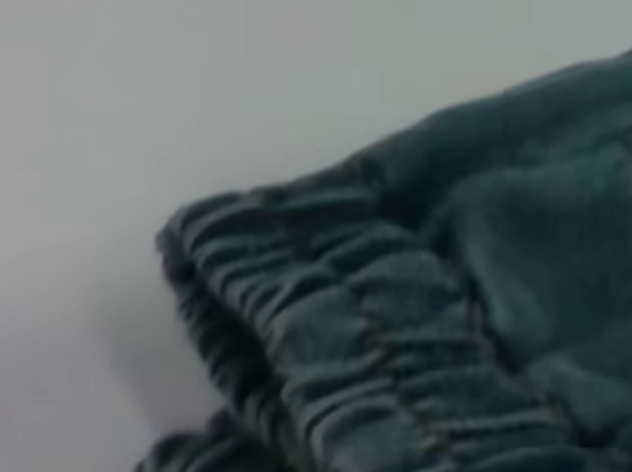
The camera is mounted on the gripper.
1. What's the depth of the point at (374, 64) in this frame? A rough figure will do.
0.35 m
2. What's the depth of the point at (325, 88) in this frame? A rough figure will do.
0.34 m
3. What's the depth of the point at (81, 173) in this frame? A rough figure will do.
0.31 m
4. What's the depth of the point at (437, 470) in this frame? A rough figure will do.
0.23 m
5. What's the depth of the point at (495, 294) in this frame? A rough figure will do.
0.26 m
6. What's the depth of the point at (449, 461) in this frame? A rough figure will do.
0.23 m
